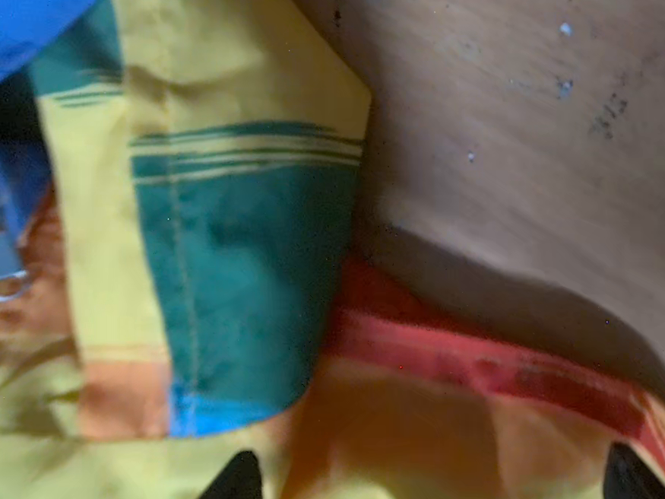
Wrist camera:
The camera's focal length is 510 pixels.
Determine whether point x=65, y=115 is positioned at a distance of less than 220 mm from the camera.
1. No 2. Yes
2. Yes
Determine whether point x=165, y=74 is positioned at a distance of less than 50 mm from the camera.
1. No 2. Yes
1. No
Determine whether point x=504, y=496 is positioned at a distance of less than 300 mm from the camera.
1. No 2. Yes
2. Yes
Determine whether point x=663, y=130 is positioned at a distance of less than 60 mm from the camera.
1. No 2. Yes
1. No
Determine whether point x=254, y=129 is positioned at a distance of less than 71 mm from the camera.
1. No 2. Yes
1. No
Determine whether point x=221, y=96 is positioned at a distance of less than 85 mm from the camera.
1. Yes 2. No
2. No
